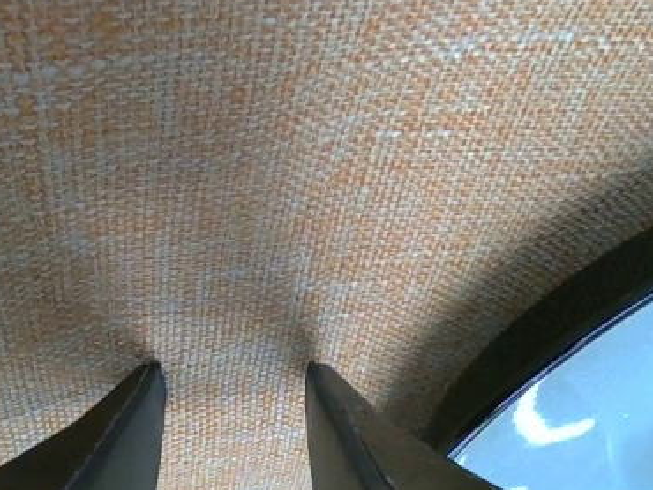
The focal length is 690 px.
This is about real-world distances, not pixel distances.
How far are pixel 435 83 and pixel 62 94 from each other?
57 millimetres

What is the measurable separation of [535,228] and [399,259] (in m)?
0.028

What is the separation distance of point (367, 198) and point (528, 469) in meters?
0.108

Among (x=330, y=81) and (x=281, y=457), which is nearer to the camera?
(x=330, y=81)

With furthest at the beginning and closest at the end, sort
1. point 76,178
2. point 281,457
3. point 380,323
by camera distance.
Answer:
1. point 281,457
2. point 380,323
3. point 76,178

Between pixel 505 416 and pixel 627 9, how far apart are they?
97 millimetres

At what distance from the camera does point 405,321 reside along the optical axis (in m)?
0.150

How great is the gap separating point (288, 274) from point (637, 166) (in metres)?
0.069

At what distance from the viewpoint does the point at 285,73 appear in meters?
0.100

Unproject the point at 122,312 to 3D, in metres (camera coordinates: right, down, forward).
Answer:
(-0.037, 0.012, 0.123)

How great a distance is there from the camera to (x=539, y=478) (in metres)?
0.198

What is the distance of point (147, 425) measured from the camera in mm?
118

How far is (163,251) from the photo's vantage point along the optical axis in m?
0.116

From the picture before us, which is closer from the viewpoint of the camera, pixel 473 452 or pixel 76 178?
pixel 76 178

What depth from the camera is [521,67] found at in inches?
4.59

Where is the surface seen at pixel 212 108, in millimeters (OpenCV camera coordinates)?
(-16, -20, 100)

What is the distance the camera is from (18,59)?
8.3 cm

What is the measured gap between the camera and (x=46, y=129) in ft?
0.299

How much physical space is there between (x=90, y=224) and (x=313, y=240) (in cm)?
4.1

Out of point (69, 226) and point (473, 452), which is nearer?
point (69, 226)

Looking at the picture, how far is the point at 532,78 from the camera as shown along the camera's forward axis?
119mm

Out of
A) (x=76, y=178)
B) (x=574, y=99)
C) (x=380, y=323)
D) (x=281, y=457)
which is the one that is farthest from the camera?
(x=281, y=457)

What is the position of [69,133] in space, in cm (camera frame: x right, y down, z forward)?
(-3.5, -1.6, 9.3)
